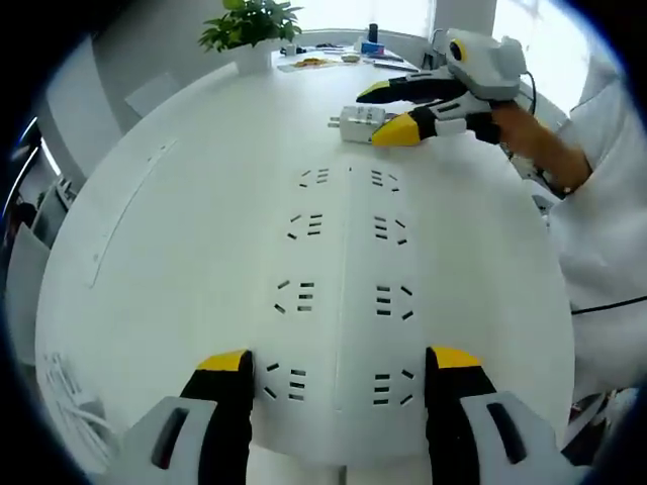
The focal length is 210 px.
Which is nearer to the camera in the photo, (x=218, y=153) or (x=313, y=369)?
(x=313, y=369)

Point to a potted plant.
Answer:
(253, 25)

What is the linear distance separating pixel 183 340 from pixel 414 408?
0.155 metres

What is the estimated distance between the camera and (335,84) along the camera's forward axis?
350 millimetres

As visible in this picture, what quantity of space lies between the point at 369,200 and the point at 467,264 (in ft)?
0.305

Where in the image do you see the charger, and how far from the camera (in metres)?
[359,123], 0.193 metres

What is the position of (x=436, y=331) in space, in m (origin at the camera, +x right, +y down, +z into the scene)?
(0.068, 0.052, 0.121)

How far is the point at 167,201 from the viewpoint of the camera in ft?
0.622

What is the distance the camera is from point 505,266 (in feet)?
0.465

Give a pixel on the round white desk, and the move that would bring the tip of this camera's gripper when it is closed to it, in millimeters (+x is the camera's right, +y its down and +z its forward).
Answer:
(182,222), offset (-145, -80, 47)

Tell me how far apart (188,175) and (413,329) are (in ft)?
0.924

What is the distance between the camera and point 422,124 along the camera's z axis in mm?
159

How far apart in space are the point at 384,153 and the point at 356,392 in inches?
8.61

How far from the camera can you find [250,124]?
10.27 inches

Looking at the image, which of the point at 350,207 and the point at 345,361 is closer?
the point at 345,361

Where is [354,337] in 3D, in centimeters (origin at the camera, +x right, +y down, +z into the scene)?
(1.0, 4.0, 9.4)

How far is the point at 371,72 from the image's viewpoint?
1.401 feet

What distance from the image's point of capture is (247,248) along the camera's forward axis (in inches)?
6.13

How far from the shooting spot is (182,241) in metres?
0.161

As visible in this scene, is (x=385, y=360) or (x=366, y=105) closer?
(x=385, y=360)

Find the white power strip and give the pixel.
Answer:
[339,263]
